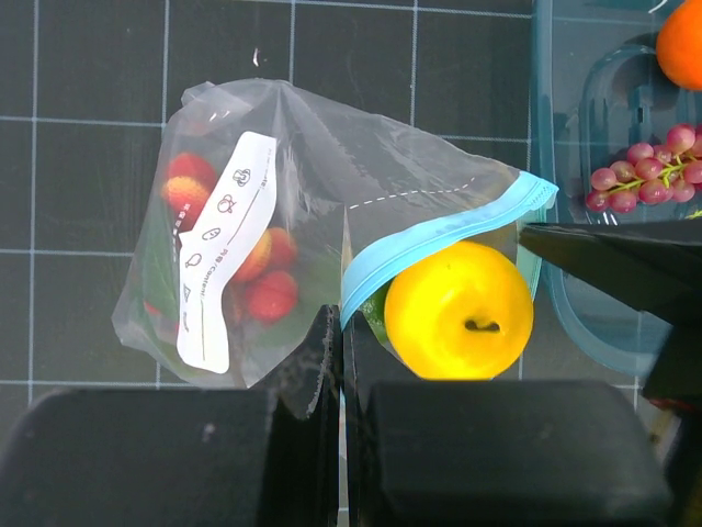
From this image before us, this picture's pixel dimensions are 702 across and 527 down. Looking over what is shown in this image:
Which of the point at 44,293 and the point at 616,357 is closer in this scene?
the point at 44,293

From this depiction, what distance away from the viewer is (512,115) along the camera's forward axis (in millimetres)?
373

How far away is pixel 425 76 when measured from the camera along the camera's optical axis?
1.206 feet

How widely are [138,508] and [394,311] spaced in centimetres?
19.9

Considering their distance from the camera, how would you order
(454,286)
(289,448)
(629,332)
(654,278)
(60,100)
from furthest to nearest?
(629,332)
(60,100)
(454,286)
(654,278)
(289,448)

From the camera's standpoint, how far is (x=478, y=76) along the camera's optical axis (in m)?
0.370

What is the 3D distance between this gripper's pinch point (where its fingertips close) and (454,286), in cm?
8.7

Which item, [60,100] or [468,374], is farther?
[60,100]

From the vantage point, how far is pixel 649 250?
0.534ft

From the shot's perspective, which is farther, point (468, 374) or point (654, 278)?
point (468, 374)

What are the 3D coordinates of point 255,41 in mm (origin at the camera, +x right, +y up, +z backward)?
(-81, 188, -359)

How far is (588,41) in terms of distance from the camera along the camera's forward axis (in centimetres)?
37.5

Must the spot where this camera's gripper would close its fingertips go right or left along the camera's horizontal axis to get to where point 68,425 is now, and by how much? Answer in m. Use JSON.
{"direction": "left", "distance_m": 0.018}

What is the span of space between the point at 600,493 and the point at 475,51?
0.406 meters

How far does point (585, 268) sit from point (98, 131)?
1.215 feet

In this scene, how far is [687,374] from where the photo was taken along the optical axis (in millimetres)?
167

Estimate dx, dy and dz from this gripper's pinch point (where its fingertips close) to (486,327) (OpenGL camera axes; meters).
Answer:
(0.072, -0.013, -0.069)

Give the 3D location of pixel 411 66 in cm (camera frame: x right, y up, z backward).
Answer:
(5.1, 17.1, -36.7)

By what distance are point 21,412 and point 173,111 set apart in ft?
0.917

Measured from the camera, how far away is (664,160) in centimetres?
34.5

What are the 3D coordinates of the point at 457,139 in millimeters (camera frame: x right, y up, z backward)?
(91, 108, -371)

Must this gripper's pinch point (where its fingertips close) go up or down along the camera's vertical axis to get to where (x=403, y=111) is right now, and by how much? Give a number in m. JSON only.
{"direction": "up", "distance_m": 0.150}

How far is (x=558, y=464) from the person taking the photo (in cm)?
3.1

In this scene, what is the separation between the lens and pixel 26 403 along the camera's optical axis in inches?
13.90

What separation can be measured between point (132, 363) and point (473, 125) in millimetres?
353

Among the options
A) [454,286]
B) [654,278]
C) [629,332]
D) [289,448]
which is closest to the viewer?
[289,448]

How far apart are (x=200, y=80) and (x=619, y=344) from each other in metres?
0.430
